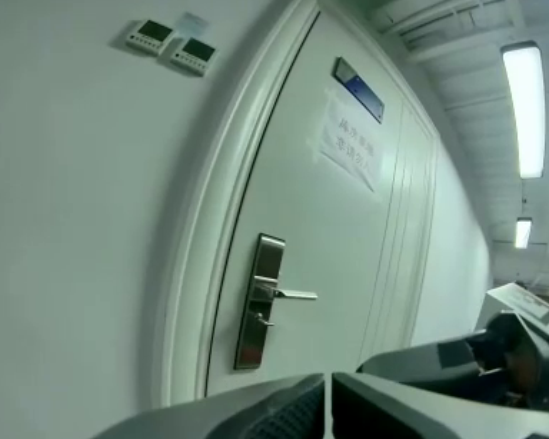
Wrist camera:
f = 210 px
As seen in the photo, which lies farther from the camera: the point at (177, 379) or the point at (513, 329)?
the point at (177, 379)
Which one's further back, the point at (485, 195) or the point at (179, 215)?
the point at (485, 195)
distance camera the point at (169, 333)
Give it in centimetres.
34.9 centimeters
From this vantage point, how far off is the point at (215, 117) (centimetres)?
44.9 centimeters
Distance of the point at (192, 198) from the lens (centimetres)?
39.9 centimeters
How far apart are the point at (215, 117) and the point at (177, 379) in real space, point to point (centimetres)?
52.2 centimeters
